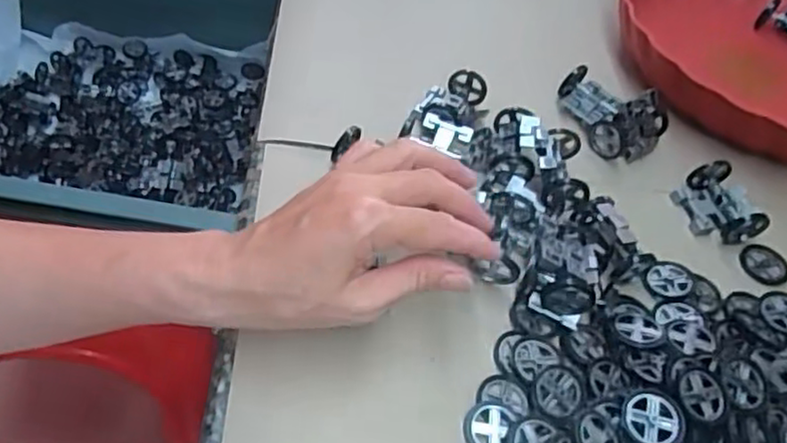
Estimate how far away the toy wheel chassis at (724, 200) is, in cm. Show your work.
Edges: (693, 170), (746, 243)
Real size ≈ 5.8 cm
Size in the image = √((746 - 693)² + (243 - 170)²) = 90 px
Focal length ≈ 670 px
Depth = focal length · real size / size in the image = 670 · 5.8 / 90 = 43.2 cm
